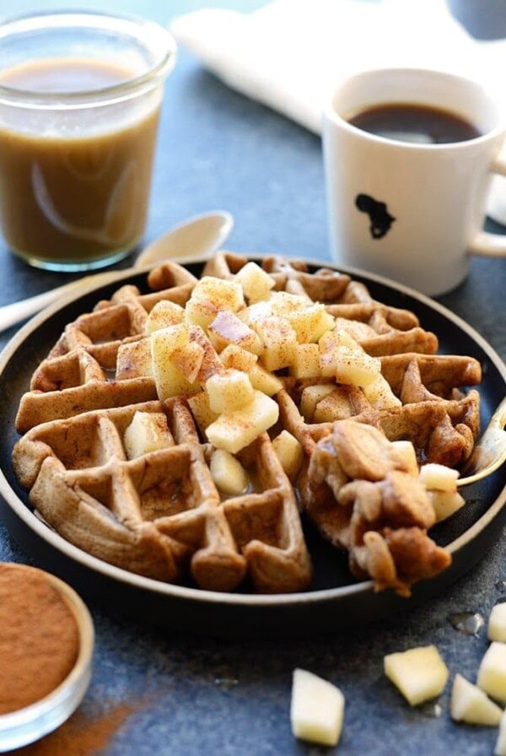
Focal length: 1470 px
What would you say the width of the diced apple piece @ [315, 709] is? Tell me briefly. Best guess: 1.9 cm.
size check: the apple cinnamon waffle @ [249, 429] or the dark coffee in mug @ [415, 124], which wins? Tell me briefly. Going with the apple cinnamon waffle.
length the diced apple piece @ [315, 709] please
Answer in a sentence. It comes to about 2.7 cm.
